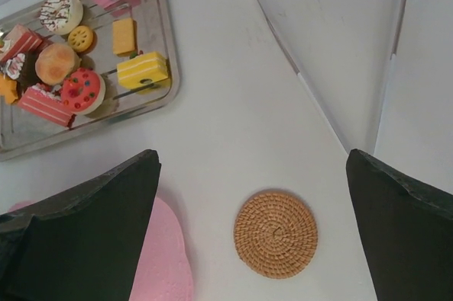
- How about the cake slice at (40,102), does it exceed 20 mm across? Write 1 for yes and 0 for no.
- 1
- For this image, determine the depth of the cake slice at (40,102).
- Roughly 485 mm.
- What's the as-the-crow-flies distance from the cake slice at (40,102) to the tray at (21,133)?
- Roughly 85 mm.
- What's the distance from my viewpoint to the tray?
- Roughly 523 mm.
